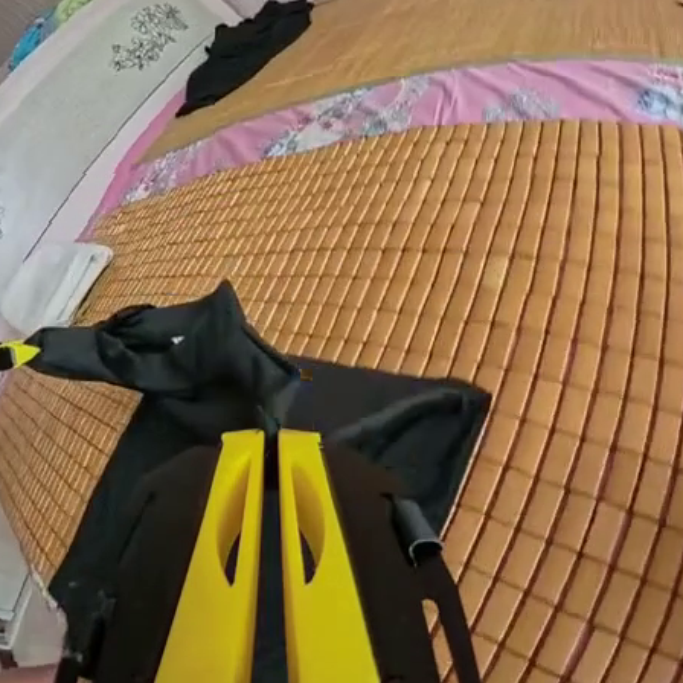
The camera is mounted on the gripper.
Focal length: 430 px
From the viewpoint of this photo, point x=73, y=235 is 1241 mm away.
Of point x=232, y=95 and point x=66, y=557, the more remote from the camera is point x=232, y=95.
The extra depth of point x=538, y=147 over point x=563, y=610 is 249 mm.
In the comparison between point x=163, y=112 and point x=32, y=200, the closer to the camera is point x=32, y=200.
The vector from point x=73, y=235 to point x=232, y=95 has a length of 676 mm.
